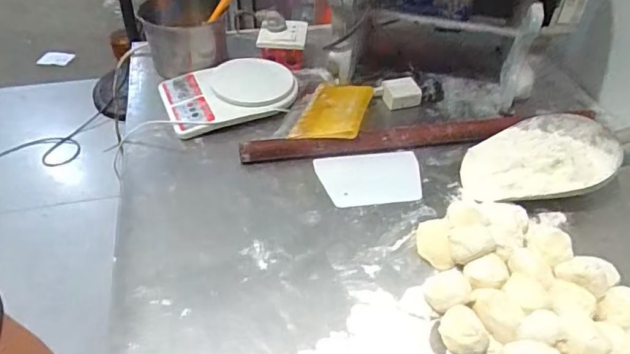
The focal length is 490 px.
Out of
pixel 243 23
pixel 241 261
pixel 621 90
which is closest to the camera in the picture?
pixel 241 261

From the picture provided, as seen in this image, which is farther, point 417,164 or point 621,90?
point 621,90

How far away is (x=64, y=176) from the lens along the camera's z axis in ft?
6.129

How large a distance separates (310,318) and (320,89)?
1.453 ft

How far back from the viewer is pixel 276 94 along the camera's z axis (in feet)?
2.627

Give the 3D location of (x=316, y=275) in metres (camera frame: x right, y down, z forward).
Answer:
(0.002, 0.118, 0.579)

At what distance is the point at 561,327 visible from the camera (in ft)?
1.625

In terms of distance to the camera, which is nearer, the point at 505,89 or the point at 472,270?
the point at 472,270

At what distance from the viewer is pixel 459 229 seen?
0.595m

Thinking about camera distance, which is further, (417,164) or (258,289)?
(417,164)

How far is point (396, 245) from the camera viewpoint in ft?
2.013

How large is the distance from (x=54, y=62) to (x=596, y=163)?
8.058ft

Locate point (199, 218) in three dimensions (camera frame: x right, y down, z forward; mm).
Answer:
(-157, 57, 663)

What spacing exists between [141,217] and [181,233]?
0.234 ft

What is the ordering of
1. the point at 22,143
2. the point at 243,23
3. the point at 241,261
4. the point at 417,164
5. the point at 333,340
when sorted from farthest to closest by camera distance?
the point at 22,143, the point at 243,23, the point at 417,164, the point at 241,261, the point at 333,340

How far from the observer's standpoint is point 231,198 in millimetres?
676

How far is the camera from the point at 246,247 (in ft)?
2.002

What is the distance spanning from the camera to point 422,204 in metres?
0.667

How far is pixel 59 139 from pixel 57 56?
64.7 centimetres

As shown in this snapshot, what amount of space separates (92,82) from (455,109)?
176.1 cm

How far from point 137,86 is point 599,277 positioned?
77.5cm

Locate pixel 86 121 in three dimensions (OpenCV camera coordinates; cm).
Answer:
(-92.8, -22.6, 197.9)

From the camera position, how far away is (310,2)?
152.7 cm
